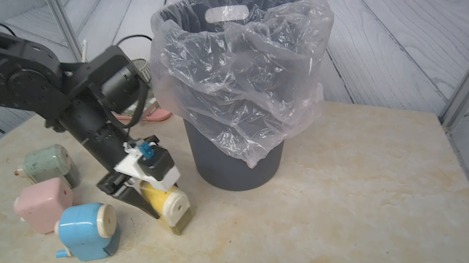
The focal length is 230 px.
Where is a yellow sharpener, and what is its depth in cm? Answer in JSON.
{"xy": [169, 203], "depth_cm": 34.6}
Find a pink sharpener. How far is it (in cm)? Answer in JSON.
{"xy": [44, 199], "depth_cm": 37.8}
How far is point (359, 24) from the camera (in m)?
0.539
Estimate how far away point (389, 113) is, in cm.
57.9
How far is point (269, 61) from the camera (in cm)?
24.6
